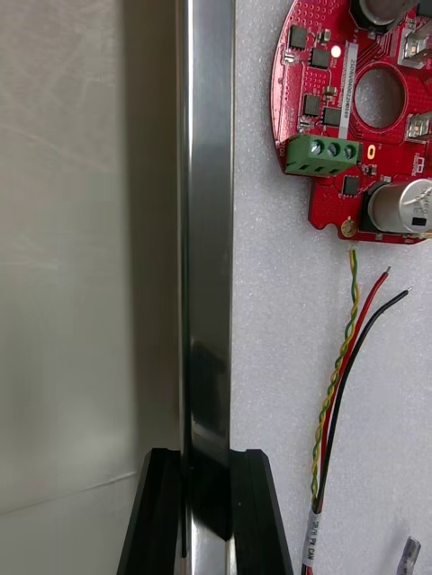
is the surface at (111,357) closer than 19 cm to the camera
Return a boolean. true
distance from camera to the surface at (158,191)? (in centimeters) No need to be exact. 10 cm
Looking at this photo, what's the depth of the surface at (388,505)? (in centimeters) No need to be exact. 18 cm
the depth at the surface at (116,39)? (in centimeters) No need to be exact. 9 cm
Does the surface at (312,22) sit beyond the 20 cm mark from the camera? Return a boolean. false
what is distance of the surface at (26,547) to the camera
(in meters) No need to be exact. 0.10 m
